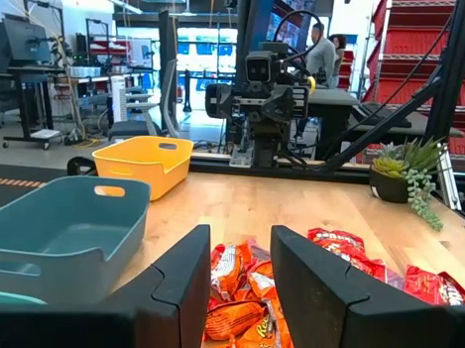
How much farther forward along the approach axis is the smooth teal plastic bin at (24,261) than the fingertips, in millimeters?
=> 143
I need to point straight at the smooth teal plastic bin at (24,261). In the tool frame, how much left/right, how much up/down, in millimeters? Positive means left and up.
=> [+181, -105]
